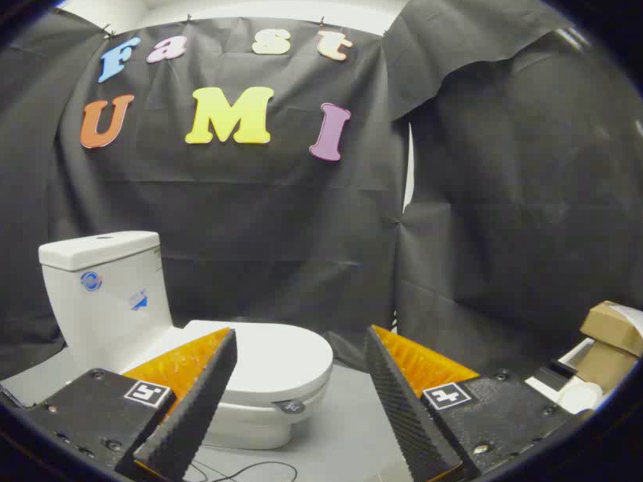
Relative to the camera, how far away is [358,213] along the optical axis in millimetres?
1213

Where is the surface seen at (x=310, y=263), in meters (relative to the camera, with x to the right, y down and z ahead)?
(-0.057, 0.130, 1.271)

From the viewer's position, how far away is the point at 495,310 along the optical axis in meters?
0.57

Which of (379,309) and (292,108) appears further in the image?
(379,309)

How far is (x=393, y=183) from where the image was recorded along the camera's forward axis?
111.4cm

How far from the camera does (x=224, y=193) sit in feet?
3.50

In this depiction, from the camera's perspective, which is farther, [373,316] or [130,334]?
[373,316]

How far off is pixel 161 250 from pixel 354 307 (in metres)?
1.04

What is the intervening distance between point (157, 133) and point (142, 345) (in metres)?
1.02

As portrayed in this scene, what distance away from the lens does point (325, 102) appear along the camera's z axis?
1.06 meters

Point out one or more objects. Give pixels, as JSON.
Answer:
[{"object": "lid", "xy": [273, 357]}, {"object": "thin dark cable", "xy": [230, 477]}, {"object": "grey floor", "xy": [347, 434]}]

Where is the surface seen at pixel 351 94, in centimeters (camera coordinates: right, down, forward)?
(16.0, -83.6, 106.4)

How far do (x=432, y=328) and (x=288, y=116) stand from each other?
119.9 cm

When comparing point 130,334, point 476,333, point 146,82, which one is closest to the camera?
point 130,334

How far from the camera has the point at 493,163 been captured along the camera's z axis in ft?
1.82

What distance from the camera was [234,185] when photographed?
42.05 inches

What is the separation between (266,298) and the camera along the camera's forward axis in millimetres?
1260

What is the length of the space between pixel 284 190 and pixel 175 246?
2.022 feet
